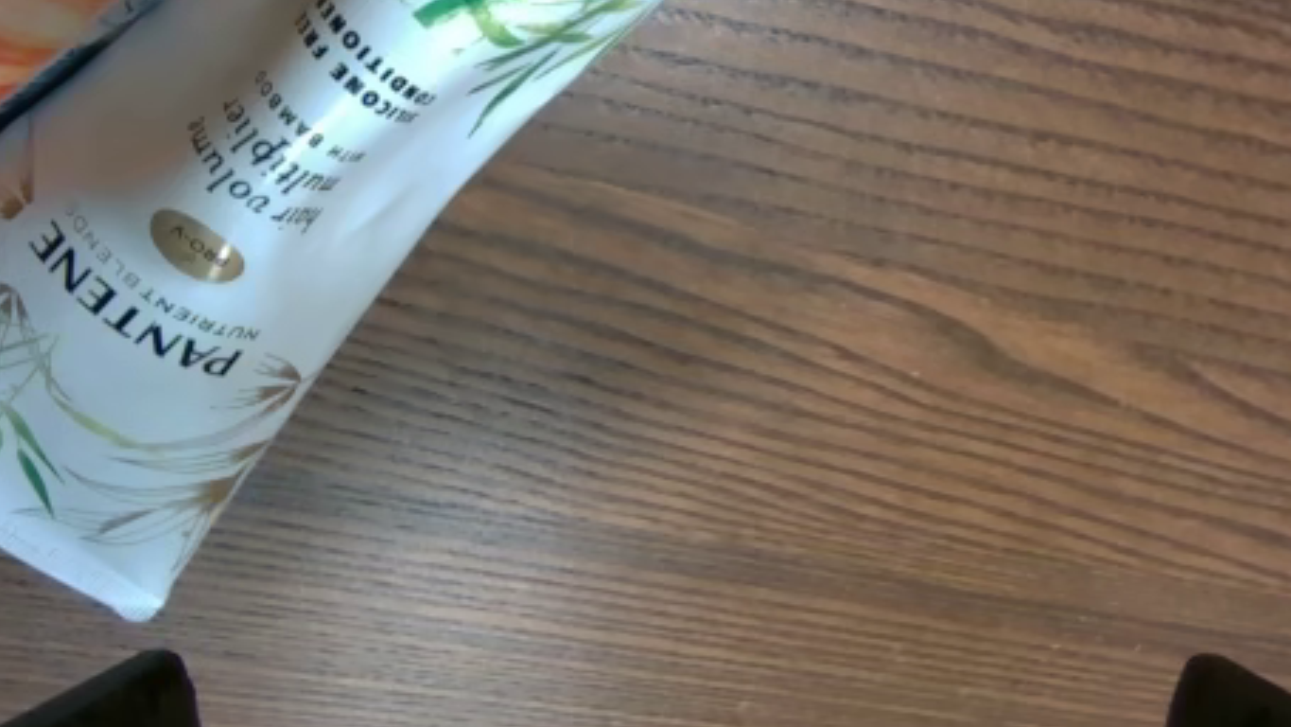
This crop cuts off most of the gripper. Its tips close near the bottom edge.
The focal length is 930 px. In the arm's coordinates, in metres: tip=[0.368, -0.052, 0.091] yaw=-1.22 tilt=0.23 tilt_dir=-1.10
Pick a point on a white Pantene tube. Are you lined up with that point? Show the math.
White Pantene tube: at (55, 350)
Spot straight below the gripper: (552, 342)
Error right in the picture ≈ -0.075 m
Error up in the picture ≈ 0.019 m
Picture right, in the arm's axes = (cos(yaw), sin(yaw)) = (cos(-1.22), sin(-1.22)) = (0.344, -0.939)
Picture up, in the arm's axes = (-sin(yaw), cos(yaw)) = (0.939, 0.344)
Move = error right · picture right + error up · picture up = -0.075 · (0.344, -0.939) + 0.019 · (0.939, 0.344) = (-0.008, 0.077) m
Target = tip + move = (0.368, -0.052) + (-0.008, 0.077) = (0.360, 0.025) m
Distance to move = √((-0.008)² + 0.077²) = 0.077 m
Lined up (within 0.02 m)? 0.077 ≥ 0.02, so no
